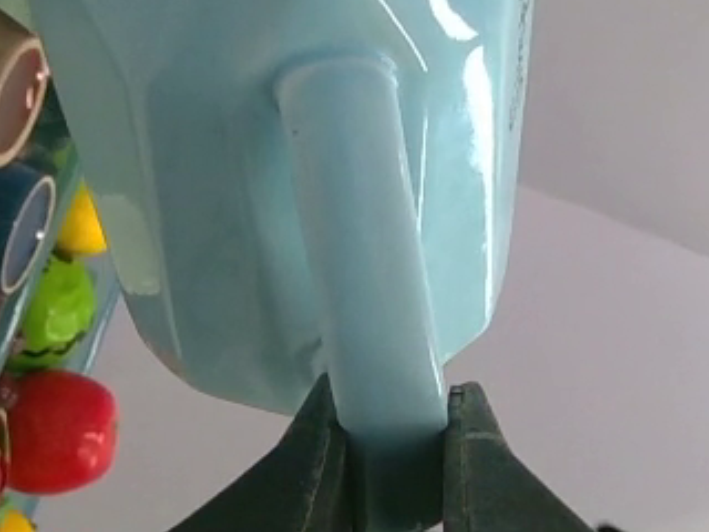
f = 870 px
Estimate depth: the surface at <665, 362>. 972 millimetres.
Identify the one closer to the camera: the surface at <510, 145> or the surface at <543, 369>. The surface at <510, 145>.
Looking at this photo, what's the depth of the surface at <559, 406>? 941 millimetres.
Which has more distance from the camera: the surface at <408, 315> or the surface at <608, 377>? The surface at <608, 377>.
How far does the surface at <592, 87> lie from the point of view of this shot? 800 millimetres.
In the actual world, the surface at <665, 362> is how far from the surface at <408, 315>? 934 millimetres.
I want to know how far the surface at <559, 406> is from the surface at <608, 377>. 69 millimetres.
